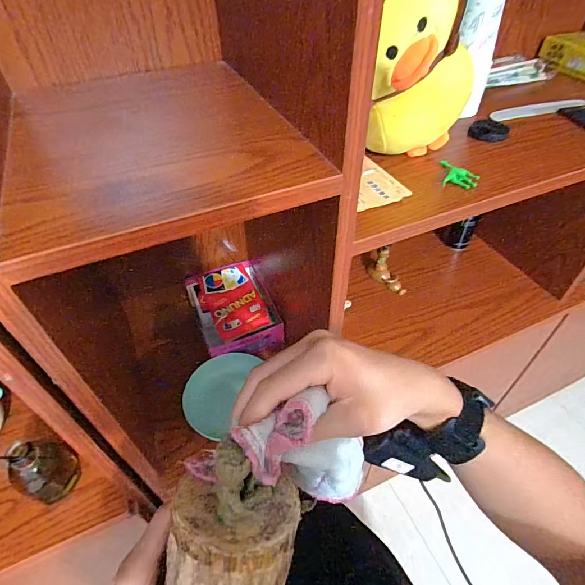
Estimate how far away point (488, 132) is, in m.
0.511
